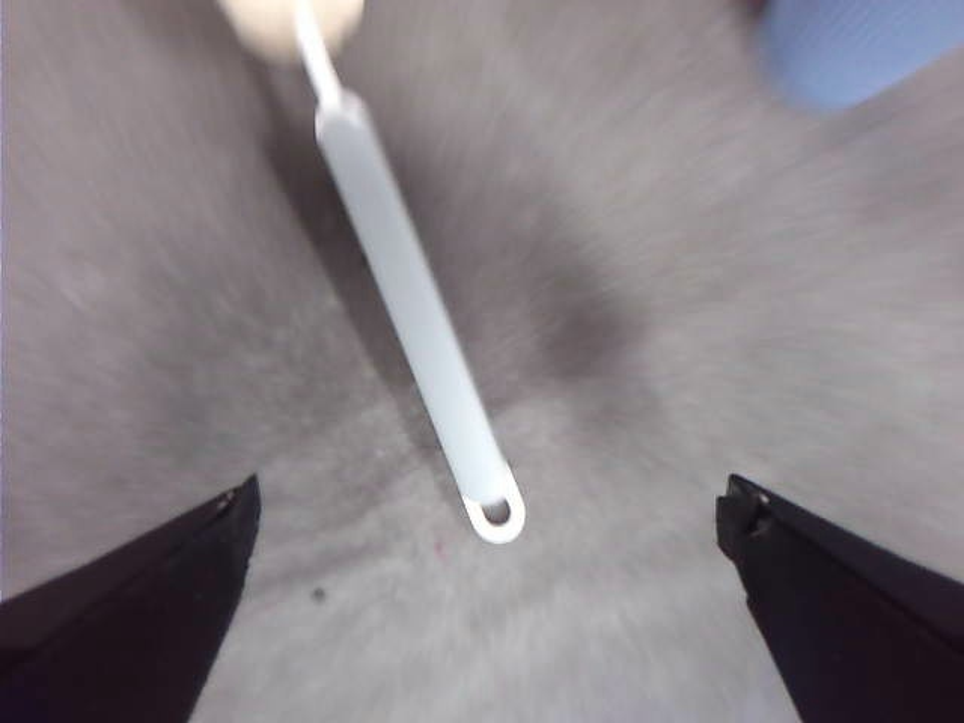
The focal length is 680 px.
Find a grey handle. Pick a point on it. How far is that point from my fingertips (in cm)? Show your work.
Where the fingertips would meet: pixel (493, 500), depth ≈ 13.3 cm
Grey handle: pixel (408, 302), depth ≈ 25.0 cm
Forward = object depth − fingertip depth = 25.0 − 13.3 = 11.7 cm
Right of the fingertips ≈ -3.1 cm
Down from the fingertips ≈ -4.9 cm
Straight-line distance = √(forward² + right² + down²) = √(11.7² + (-3.1)² + (-4.9)²) = 13.1 cm
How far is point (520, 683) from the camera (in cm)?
23.7
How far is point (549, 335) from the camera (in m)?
0.260
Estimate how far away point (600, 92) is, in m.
0.282
